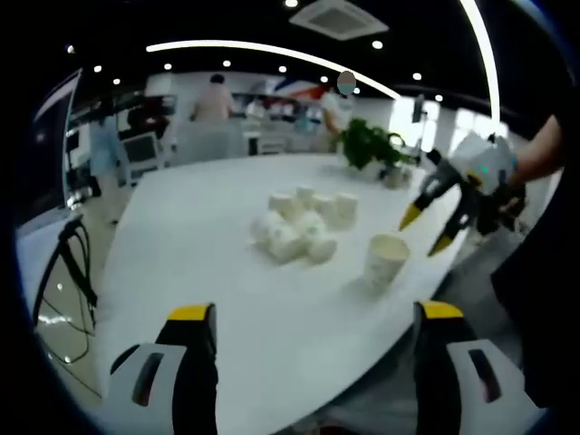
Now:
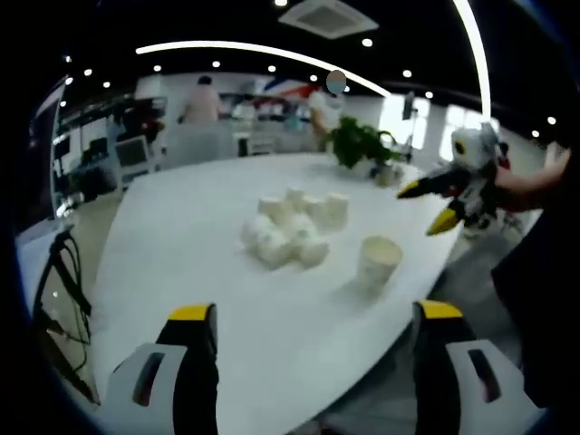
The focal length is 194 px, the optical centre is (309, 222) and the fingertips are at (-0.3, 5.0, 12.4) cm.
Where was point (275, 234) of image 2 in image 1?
[285, 230]
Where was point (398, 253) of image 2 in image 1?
[405, 251]
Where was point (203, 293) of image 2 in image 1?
[210, 288]
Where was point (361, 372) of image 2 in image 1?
[361, 370]
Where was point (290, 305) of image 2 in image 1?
[297, 300]
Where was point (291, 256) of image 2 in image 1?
[300, 252]
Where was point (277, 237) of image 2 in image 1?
[287, 233]
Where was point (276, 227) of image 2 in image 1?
[287, 224]
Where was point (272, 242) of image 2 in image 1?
[282, 238]
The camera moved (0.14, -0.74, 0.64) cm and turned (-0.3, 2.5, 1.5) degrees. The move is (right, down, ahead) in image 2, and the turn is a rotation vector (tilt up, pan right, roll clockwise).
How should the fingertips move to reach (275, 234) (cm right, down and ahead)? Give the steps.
Match in image 1: (285, 230)
Lens distortion: small
Without the rotation = (285, 230) rotated by (0.3, -2.5, -1.5) degrees = (277, 230)
Parallax in y = 230 - 234 = -4 px, too small to triangulate
Estimated depth ≈ 33.3 cm
Right of the camera ≈ -6.1 cm
Down from the camera ≈ 2.0 cm
Offset = (right, down, depth) - fingertips = (-6.1, 2.0, 33.3) - (-0.3, 5.0, 12.4) = (-5.8, -3.0, 20.9) cm
Is that point where the fingertips would close? no
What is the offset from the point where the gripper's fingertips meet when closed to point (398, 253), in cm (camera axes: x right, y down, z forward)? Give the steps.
Match in image 1: (405, 251)
Lens distortion: small
Without the rotation = (405, 251) rotated by (0.3, -2.5, -1.5) degrees = (395, 247)
Parallax in y = 247 - 253 = -6 px, too small to triangulate
Estimated depth ≈ 28.1 cm
Right of the camera ≈ 14.0 cm
Down from the camera ≈ 4.8 cm
Offset = (right, down, depth) - fingertips = (14.0, 4.8, 28.1) - (-0.3, 5.0, 12.4) = (14.3, -0.2, 15.7) cm
Is that point where the fingertips would close? no
